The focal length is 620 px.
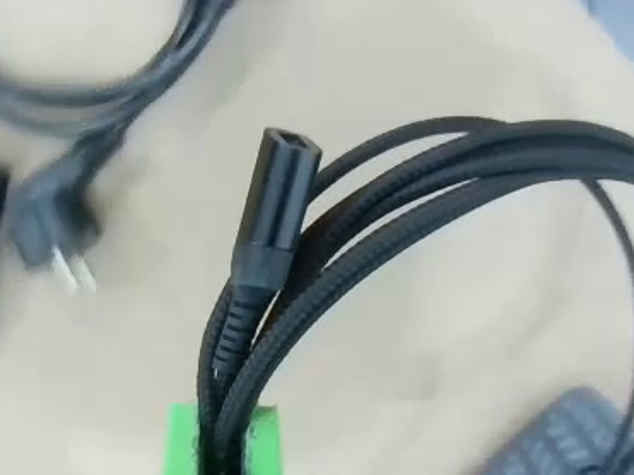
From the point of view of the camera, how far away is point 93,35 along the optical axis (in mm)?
242

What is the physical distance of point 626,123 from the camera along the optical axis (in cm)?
27.2

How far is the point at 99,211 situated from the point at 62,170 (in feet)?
0.095

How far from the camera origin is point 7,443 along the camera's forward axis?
11.53 inches

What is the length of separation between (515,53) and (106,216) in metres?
0.194

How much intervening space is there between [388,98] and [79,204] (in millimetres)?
137

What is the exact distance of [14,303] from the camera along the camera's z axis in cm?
27.2

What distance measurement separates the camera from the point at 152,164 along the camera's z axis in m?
0.260

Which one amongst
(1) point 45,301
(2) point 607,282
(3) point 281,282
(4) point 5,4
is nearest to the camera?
(3) point 281,282

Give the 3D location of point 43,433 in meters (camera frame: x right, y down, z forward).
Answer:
(-0.143, 0.101, 0.293)

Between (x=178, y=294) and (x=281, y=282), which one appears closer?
(x=281, y=282)

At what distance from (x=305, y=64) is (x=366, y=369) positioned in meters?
0.146

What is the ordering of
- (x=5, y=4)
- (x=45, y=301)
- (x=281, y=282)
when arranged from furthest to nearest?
1. (x=45, y=301)
2. (x=5, y=4)
3. (x=281, y=282)

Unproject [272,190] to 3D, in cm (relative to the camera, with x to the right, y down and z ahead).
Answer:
(-0.8, -0.9, 11.7)

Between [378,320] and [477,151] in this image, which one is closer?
[477,151]

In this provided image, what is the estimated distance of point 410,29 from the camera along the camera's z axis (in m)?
0.253

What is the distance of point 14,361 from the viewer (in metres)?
0.280

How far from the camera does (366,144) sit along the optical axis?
0.864 feet

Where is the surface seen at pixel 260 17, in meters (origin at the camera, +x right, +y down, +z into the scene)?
(-0.023, -0.091, 0.246)

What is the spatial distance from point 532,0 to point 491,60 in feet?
0.113

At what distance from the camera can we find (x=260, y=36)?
249 millimetres

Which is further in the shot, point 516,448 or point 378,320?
point 516,448

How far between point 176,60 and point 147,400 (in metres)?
0.164
